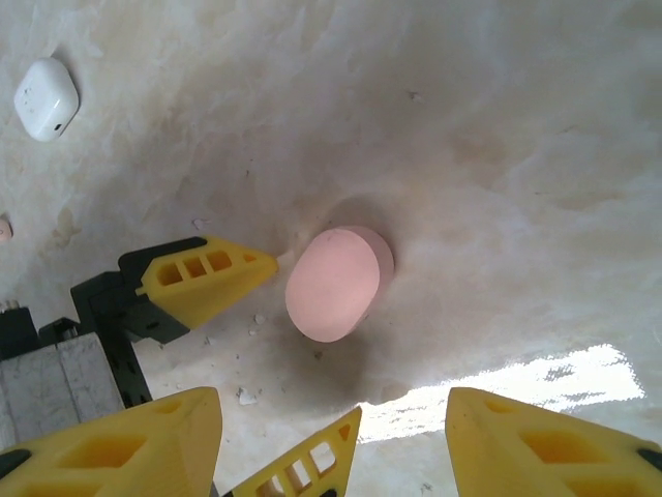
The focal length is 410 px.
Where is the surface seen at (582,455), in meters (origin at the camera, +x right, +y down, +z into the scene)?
(0.042, 0.034, 0.067)

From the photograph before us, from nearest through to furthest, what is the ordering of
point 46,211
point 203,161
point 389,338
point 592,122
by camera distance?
1. point 592,122
2. point 389,338
3. point 203,161
4. point 46,211

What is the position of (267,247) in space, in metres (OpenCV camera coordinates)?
(-0.037, -0.003, 0.234)

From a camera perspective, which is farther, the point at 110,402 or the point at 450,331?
the point at 450,331

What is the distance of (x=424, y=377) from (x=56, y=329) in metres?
0.15

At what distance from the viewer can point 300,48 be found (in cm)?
20.3

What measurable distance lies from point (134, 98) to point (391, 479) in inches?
11.16

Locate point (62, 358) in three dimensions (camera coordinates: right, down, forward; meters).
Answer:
(-0.064, 0.025, 0.097)

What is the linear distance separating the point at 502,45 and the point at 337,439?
0.559ft

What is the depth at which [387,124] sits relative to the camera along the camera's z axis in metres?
0.19

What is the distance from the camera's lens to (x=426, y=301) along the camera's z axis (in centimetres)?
19.2

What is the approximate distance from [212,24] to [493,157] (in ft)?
0.57

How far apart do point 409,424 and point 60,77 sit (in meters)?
0.33

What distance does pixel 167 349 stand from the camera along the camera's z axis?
296mm

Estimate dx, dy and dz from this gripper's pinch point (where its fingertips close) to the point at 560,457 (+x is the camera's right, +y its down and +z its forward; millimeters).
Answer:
(40, 1, -22)

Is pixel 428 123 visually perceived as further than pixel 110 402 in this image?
Yes

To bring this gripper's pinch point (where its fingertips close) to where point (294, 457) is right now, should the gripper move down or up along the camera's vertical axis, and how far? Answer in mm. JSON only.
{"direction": "down", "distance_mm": 42}

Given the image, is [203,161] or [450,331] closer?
[450,331]

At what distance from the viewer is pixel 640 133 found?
0.468 ft

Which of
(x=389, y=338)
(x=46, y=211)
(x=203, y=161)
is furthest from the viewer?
(x=46, y=211)

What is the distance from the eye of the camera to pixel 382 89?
0.612 feet

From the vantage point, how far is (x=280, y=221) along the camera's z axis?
0.744ft

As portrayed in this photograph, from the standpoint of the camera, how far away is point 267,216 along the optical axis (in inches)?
9.08

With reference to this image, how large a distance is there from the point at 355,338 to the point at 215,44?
0.18 metres

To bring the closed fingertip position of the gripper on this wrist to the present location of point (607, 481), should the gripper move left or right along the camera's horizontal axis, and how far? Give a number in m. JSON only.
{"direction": "right", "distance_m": 0.039}

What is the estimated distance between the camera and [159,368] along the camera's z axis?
304 mm

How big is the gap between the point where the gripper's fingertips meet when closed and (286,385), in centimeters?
15.9
